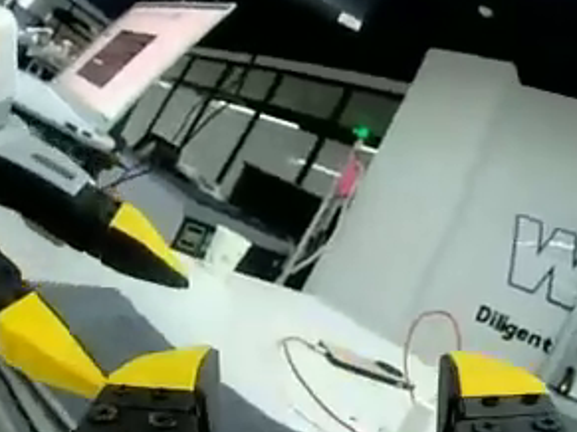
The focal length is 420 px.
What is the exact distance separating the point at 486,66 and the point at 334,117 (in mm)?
1757

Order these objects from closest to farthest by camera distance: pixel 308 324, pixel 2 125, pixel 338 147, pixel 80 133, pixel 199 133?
pixel 2 125
pixel 80 133
pixel 308 324
pixel 338 147
pixel 199 133

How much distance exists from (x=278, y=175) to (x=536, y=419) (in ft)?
13.713

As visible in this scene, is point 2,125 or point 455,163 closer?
point 2,125

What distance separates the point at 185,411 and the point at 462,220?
2.771m

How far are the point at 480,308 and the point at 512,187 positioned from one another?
82.0cm

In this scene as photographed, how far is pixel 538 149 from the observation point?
2.441 meters

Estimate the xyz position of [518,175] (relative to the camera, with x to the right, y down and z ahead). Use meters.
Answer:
(1.518, -0.237, 2.475)

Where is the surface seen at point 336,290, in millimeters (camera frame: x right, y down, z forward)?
(307, 491, 2715)

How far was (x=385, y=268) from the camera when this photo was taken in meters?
2.584

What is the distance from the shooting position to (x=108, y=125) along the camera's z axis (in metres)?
0.462

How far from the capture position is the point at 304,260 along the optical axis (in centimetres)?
285.8

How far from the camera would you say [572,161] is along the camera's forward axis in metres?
2.284

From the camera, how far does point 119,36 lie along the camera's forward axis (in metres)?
0.632

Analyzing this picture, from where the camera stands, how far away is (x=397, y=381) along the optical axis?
0.609 metres

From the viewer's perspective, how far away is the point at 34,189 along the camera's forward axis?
180 mm

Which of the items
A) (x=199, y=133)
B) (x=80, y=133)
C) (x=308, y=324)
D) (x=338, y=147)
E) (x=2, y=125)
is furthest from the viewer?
(x=199, y=133)

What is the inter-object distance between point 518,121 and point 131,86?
9.169 feet

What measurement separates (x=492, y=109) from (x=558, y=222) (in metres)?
0.873

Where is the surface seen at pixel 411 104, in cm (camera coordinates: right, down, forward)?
(88.1, -79.4, 284.1)

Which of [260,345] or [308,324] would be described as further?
[308,324]

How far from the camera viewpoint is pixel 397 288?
250.6 centimetres

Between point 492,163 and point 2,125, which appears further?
point 492,163
